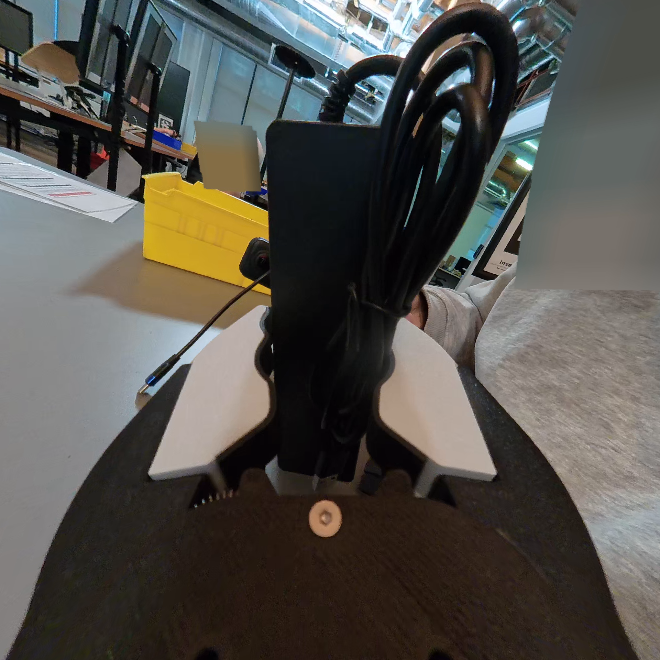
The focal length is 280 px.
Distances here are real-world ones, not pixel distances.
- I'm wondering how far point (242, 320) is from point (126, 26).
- 52.7 inches
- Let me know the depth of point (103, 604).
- 1.6 inches
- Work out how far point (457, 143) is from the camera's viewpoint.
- 2.6 inches
